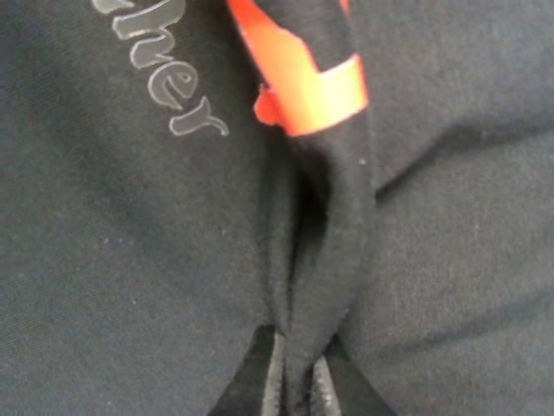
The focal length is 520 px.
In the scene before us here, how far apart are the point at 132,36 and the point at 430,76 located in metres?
0.057

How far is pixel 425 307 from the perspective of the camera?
0.360 ft

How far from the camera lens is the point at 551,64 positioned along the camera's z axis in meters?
0.098

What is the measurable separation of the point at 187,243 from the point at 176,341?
2.5 centimetres

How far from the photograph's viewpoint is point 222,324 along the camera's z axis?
0.403ft

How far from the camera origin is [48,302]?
0.122 m

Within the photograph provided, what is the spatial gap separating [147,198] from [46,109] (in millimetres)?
27

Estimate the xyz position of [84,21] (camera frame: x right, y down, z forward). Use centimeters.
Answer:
(-3.6, -3.6, 10.1)

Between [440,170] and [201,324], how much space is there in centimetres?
6.4

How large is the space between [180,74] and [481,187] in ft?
0.214

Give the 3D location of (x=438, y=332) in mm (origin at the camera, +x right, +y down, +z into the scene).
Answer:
(34, 25, 111)

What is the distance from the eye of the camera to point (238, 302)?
119 mm

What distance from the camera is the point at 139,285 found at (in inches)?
4.78

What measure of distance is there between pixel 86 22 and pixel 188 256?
52mm

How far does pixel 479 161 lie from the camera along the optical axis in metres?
0.106

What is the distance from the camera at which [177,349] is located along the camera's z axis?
0.125 m

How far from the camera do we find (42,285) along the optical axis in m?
0.121

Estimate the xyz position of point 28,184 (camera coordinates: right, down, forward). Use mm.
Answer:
(-54, -6, 115)
